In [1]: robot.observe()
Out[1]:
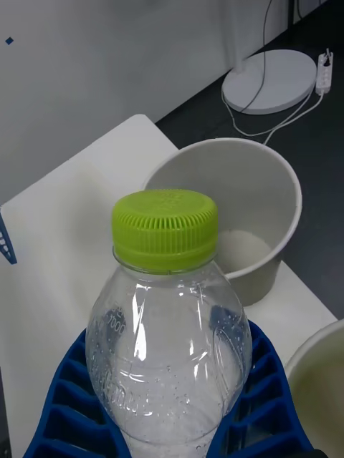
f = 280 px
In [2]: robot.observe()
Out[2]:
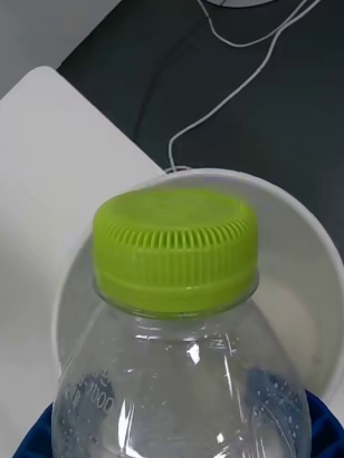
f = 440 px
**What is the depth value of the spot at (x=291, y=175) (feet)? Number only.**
4.4

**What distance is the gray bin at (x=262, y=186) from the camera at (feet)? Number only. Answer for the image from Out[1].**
1.4

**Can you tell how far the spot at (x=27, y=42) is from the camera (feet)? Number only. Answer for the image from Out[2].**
5.5

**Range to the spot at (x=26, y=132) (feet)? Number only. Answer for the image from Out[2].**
2.4

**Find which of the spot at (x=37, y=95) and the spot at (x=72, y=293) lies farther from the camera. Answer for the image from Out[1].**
spot at (x=37, y=95)

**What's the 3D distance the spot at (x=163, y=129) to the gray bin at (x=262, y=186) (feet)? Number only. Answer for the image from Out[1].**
5.5

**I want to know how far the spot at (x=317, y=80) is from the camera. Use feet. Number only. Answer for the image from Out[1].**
5.5

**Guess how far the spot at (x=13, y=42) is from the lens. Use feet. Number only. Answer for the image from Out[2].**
5.4

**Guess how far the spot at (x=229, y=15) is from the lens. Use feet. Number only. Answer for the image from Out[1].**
5.6

